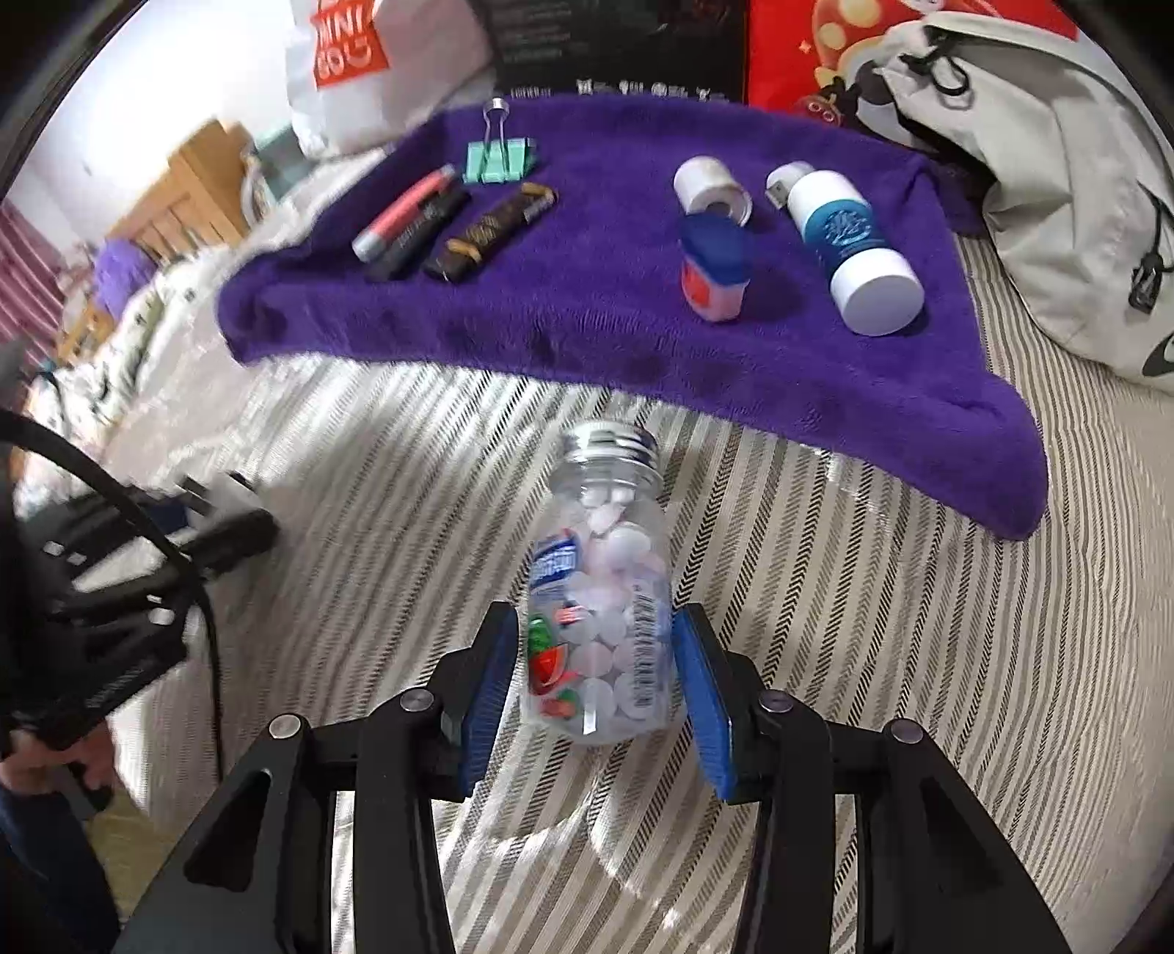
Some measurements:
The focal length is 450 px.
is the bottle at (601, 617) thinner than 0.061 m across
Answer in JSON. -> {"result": true}
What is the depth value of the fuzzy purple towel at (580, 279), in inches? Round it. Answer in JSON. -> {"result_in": 7}
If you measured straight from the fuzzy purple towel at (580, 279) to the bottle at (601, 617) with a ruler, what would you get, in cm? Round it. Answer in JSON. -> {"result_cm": 14}
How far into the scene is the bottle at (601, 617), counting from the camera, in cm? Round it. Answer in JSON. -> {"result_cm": 10}
